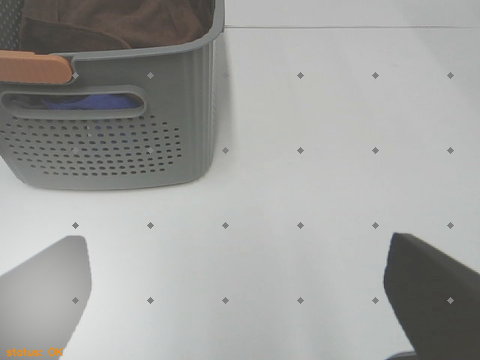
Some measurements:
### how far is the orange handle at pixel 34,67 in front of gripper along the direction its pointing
Roughly 19.6 cm

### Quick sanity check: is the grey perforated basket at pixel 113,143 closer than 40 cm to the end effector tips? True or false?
True

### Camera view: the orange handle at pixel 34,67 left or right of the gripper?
Left

